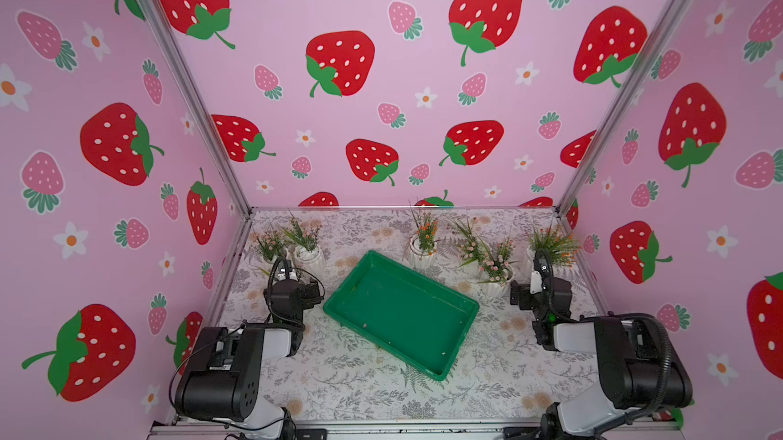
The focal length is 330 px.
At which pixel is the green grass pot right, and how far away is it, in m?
(556, 245), 0.962 m
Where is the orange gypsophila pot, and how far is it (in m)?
(422, 246), 1.043 m
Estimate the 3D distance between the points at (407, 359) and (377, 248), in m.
0.412
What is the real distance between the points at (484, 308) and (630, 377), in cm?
52.4
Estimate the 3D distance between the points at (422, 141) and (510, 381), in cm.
73.8
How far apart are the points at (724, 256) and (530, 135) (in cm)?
57.8
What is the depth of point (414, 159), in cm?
112.1
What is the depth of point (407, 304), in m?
0.994
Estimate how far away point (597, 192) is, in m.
1.062
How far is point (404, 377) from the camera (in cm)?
85.7
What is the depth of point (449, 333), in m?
0.873
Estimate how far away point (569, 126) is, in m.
1.029
